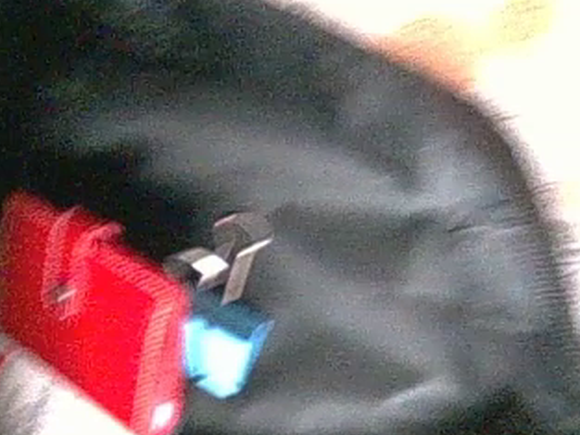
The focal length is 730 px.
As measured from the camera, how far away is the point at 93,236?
281mm

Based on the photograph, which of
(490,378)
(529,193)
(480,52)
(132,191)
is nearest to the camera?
(529,193)

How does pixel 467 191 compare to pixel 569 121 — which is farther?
pixel 569 121

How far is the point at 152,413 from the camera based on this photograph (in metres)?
0.292

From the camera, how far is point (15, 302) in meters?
0.325

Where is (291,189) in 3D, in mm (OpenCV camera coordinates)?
(0, -11, 294)

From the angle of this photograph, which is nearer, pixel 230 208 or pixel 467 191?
pixel 467 191

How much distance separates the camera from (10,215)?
1.021 ft

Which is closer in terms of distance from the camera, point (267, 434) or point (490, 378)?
point (490, 378)

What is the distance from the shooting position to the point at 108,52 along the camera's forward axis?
0.313 m

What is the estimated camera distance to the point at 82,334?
11.82 inches

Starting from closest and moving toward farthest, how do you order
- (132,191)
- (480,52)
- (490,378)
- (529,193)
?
(529,193) → (490,378) → (480,52) → (132,191)

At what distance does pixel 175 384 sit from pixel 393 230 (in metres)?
0.109

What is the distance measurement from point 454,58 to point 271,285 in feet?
0.381

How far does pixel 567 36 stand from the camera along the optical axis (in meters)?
0.270

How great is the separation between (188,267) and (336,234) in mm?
61

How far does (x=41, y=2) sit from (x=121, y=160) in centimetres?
8.0

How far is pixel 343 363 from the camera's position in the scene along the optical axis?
0.283m

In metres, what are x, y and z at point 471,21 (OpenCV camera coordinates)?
(0.070, -0.076, 0.287)

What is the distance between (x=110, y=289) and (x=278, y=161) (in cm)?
8.5

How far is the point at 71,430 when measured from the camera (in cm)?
31.8

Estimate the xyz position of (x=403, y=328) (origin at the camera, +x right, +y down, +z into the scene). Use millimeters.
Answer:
(41, 41, 272)

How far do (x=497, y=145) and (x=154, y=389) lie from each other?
0.166 m
